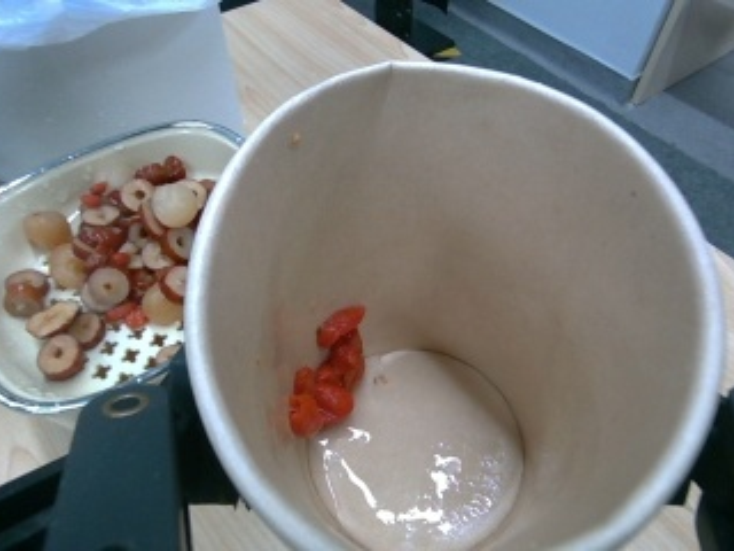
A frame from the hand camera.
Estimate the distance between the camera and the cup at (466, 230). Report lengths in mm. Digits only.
137
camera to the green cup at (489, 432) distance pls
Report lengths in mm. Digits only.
Not in the image.
